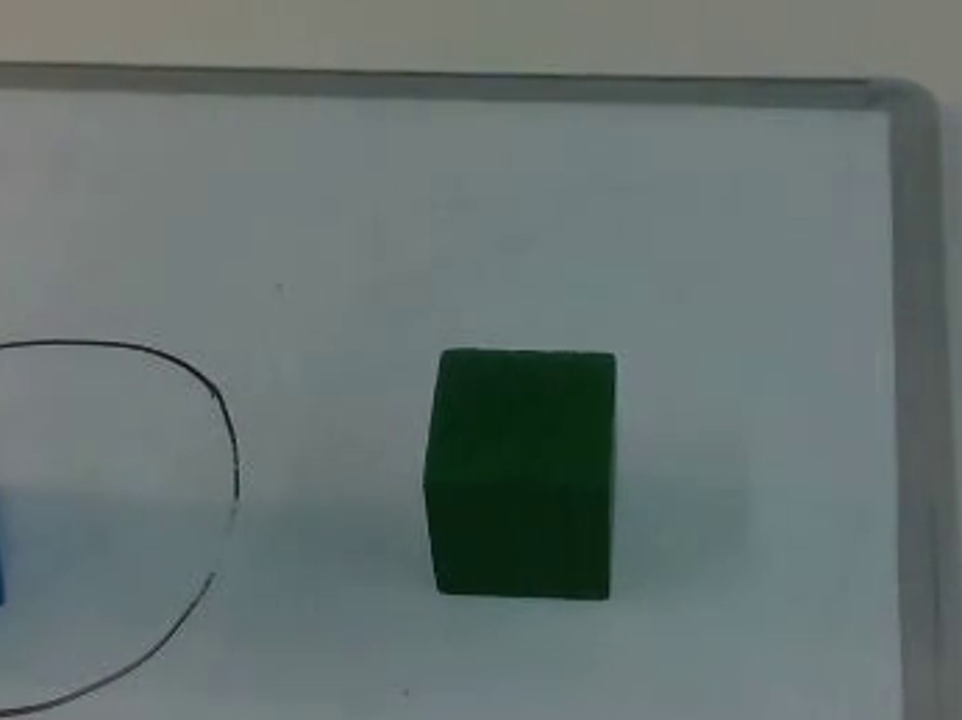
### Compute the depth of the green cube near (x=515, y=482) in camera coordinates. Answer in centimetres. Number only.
42.9

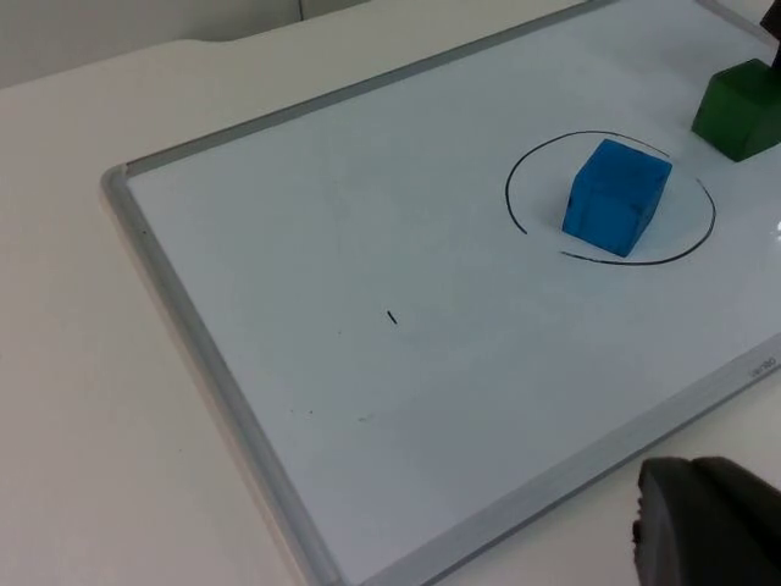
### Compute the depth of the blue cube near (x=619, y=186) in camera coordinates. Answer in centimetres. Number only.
48.5

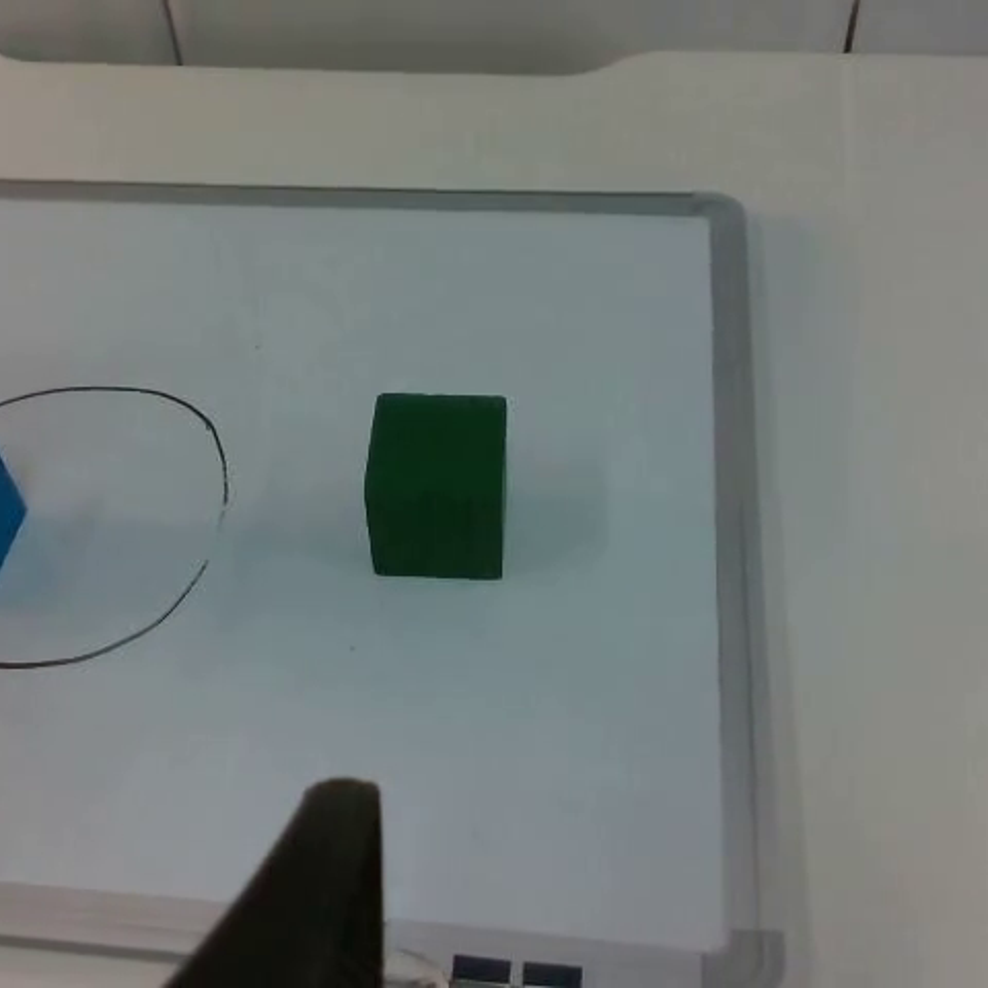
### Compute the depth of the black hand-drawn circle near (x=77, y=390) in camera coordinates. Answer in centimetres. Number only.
55.0

